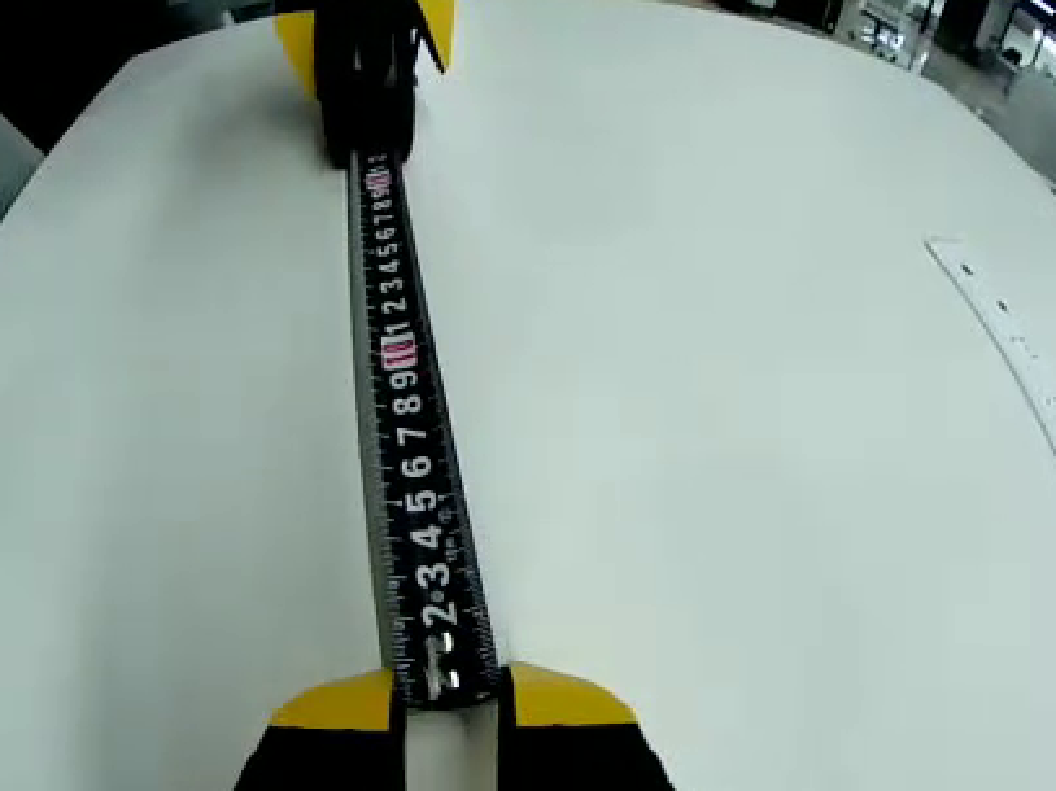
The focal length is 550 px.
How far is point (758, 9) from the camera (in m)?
2.989
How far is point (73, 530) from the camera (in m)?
0.147
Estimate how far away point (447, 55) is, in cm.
22.8
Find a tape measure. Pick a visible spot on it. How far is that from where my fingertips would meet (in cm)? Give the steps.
Where the fingertips would meet: pixel (475, 666), depth: about 12.5 cm
Tape measure: pixel (429, 590), depth: about 12.5 cm
Forward = object depth - fingertip depth = 12.5 - 12.5 = 0.0 cm
Right of the fingertips: about -1.1 cm
Down from the fingertips: about -2.0 cm
Straight-line distance = sqrt(forward^2 + right^2 + down^2) = sqrt(0.0^2 + (-1.1)^2 + (-2.0)^2) = 2.3 cm
